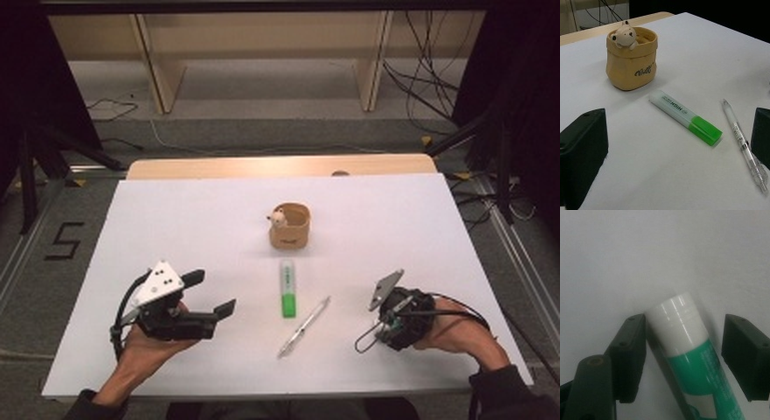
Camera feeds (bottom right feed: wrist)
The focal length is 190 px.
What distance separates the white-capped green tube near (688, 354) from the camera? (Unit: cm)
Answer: approx. 9.0 cm
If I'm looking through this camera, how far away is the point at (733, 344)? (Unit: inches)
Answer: approx. 3.3 in
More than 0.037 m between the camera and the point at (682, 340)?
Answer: yes
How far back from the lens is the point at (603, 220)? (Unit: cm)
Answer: approx. 11.0 cm
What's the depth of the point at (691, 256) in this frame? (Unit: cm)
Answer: approx. 11.7 cm
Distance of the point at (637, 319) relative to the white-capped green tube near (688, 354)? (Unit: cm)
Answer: approx. 2.9 cm
